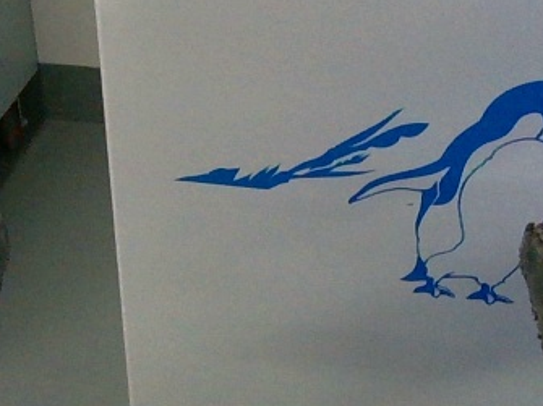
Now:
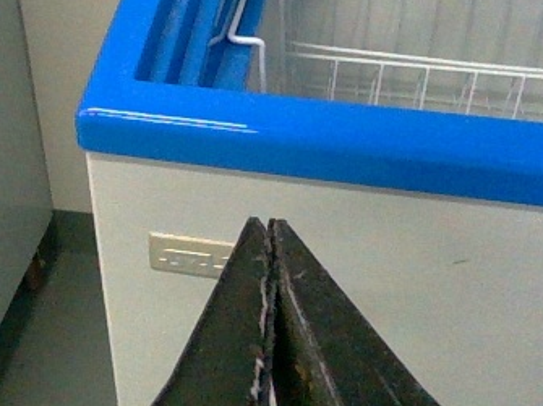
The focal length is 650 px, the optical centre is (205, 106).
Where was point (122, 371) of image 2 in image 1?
[132, 322]
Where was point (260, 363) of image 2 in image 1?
on the gripper
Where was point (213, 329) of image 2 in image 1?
on the gripper
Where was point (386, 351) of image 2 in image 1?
on the gripper
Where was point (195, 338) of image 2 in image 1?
on the gripper
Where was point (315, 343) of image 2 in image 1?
on the gripper
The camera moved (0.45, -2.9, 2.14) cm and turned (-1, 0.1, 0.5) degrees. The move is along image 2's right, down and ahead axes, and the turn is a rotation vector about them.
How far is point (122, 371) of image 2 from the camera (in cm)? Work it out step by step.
Match in image 1: (132, 322)
Lens distortion: small
Without the rotation = (132, 322) rotated by (1, -0.1, -0.5) degrees = (133, 310)
Shift in y = 310 - 371 = -61 px
Pixels from centre = 310 - 106 = 204 px
Depth = (focal length × move down - pixels from centre × move ahead) / shift = (650 × (-2.9) - 204 × 2.14) / (-61) = (-1885 - 436.56) / (-61) = -2321.56 / (-61) = 38.1 cm
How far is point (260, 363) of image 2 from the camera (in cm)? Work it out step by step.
Match in image 1: it moves with the camera, so can't triangulate
Depth ≈ 6.9 cm
